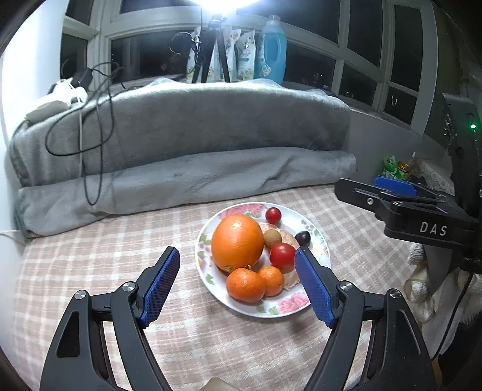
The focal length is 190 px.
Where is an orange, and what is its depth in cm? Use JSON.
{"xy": [238, 241], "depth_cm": 19.9}
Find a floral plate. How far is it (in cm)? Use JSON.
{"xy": [290, 302], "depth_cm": 17.9}
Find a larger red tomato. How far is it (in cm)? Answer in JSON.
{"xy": [282, 255], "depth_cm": 20.1}
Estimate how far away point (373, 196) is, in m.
0.101
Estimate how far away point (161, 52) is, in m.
0.698
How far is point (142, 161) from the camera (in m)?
0.302
